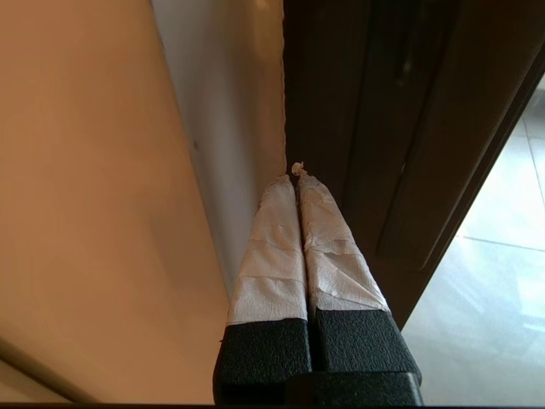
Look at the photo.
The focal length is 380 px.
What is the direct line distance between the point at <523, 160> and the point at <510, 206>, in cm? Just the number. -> 29.7
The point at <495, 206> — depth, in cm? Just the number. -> 147.0
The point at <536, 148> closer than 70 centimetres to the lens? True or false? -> false
